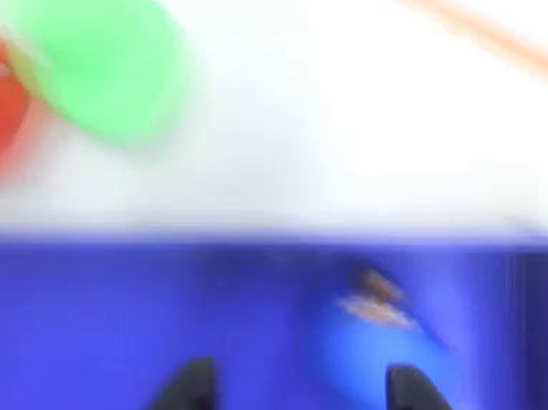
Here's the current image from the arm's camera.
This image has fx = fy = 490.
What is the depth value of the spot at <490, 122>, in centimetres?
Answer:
23.0
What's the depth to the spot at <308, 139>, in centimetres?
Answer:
23.0
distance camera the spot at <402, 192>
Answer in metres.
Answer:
0.223
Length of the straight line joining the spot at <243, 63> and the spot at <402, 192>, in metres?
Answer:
0.096
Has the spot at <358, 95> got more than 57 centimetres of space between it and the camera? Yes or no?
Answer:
No.
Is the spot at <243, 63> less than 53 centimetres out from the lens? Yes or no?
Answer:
Yes.
